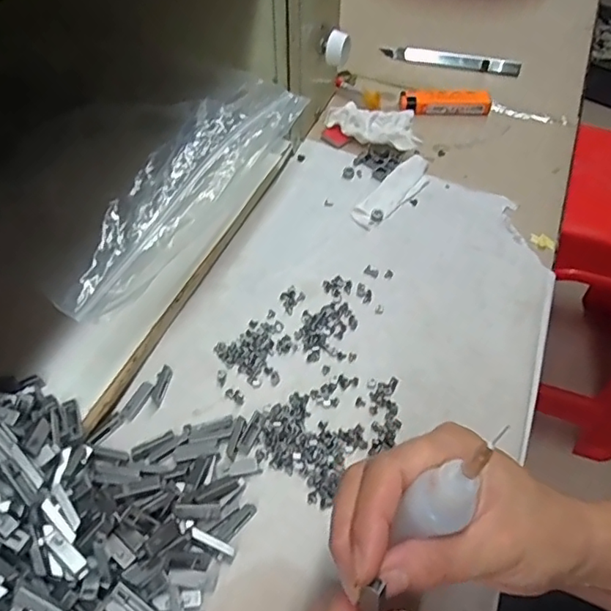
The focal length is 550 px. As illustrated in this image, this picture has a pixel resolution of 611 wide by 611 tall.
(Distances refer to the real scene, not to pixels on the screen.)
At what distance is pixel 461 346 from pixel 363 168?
18.0 centimetres

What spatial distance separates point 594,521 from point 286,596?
143 millimetres

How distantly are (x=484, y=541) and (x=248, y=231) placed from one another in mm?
275

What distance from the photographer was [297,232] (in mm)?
410

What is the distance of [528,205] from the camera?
0.429m

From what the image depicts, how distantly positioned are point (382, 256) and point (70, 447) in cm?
23.2

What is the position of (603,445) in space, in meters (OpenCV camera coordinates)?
(0.555, 0.261, 1.025)

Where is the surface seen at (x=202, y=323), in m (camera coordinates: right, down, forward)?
(-0.067, 0.012, 0.361)

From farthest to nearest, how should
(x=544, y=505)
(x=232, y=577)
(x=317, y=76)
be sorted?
(x=317, y=76) > (x=232, y=577) > (x=544, y=505)

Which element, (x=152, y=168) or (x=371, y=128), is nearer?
(x=152, y=168)

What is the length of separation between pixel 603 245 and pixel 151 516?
709mm

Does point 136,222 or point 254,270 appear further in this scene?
point 254,270

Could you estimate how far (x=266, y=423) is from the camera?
1.032 ft

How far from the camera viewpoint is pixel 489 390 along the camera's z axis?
1.082 ft

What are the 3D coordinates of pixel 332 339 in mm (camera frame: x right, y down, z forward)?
(18, 22, 352)

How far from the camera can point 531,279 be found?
380 mm

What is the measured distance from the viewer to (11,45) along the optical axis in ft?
1.330

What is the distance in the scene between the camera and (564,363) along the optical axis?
132.6cm

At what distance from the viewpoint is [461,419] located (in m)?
0.318

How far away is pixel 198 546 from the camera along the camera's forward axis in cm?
27.0

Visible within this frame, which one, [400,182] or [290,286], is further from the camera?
[400,182]

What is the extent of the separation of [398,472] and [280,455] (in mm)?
113

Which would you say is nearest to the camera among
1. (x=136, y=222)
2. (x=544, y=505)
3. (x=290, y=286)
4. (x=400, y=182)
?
(x=544, y=505)
